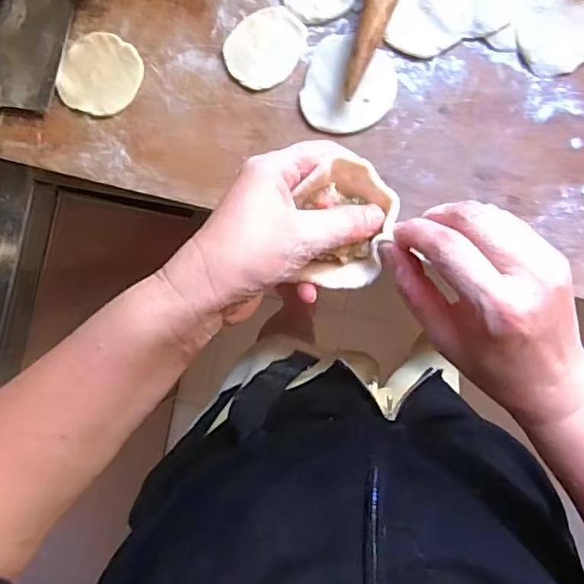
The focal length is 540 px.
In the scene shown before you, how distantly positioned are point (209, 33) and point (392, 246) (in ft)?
1.216

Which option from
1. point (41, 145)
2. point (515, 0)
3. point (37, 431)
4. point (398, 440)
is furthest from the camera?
point (41, 145)

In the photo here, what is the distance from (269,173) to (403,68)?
0.285m

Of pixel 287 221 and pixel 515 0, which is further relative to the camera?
pixel 515 0

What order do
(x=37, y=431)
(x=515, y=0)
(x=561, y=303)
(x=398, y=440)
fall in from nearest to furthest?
(x=561, y=303) < (x=37, y=431) < (x=398, y=440) < (x=515, y=0)

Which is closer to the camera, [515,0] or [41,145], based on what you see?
[515,0]

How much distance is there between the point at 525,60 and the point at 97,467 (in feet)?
1.563

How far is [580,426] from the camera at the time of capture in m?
0.286

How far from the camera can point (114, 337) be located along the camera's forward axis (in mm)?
278

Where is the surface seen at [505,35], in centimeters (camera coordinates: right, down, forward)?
(20.4, -24.4, 46.6)

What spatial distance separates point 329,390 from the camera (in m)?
0.447

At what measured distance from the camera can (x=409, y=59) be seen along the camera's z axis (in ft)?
1.614

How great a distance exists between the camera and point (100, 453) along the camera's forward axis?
0.310 meters

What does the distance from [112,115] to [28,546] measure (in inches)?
15.89

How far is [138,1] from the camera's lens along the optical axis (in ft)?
1.801

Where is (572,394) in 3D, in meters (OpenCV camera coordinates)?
(0.148, 0.052, 0.283)

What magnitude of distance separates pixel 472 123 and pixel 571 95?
0.314 ft

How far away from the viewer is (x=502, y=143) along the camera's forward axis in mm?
482

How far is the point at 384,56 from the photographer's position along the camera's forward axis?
1.627 ft

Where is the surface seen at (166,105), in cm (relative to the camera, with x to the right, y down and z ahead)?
(-13.2, -19.9, 55.0)

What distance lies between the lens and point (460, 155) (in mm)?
490

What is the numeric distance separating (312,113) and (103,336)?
327 millimetres

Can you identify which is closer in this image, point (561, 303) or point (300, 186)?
point (561, 303)
